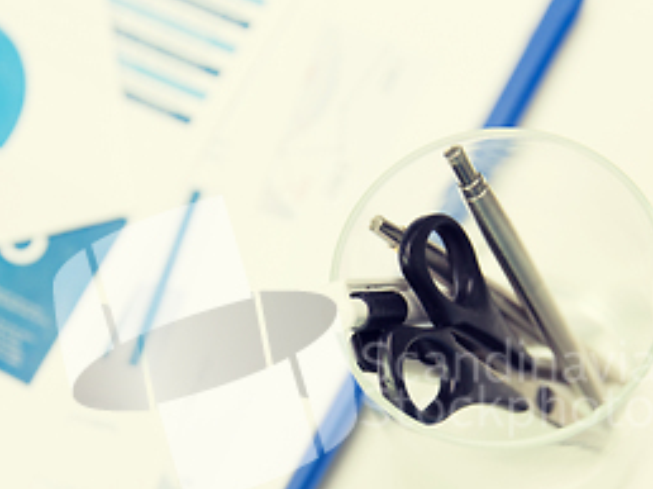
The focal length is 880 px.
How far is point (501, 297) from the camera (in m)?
0.274
